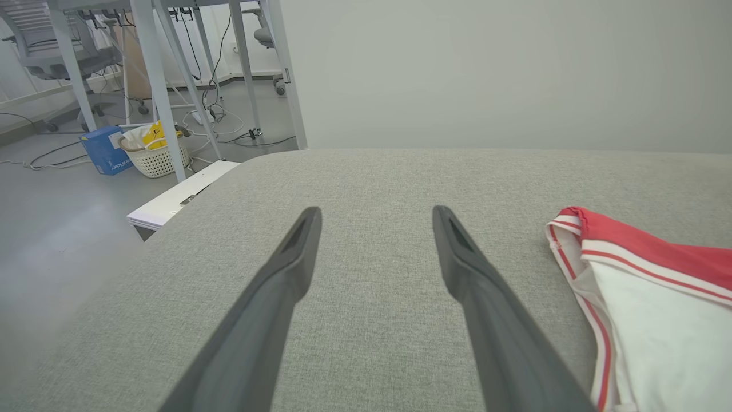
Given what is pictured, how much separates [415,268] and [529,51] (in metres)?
0.56

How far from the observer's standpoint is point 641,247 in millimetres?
206

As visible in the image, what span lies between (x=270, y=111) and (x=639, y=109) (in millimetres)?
2068

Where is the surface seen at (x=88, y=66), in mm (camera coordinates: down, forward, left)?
(-928, 1921, 2012)

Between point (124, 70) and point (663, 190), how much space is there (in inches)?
118.77

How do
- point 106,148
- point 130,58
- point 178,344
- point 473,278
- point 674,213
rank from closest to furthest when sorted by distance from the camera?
point 473,278
point 178,344
point 674,213
point 106,148
point 130,58

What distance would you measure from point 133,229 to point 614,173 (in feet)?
4.61

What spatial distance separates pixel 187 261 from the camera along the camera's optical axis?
29.0cm

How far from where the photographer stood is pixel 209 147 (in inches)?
61.41

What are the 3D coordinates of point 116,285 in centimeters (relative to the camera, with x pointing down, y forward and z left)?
(9.3, 27.6, 25.6)

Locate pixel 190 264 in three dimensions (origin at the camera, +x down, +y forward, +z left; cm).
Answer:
(7.2, 28.6, 18.3)

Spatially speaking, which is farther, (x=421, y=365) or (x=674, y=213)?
(x=674, y=213)

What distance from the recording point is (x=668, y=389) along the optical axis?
0.15 metres

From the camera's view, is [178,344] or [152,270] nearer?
[178,344]

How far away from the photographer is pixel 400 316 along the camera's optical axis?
219mm

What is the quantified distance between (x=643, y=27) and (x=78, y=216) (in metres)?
1.95

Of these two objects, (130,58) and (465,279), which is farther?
(130,58)

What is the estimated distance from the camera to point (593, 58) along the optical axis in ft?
1.79

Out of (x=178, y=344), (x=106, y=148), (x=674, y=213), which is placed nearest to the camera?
(x=178, y=344)

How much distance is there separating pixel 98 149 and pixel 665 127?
2.12 m

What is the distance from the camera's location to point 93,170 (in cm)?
154.9

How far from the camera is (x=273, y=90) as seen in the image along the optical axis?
8.828 ft

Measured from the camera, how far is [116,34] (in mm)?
2026
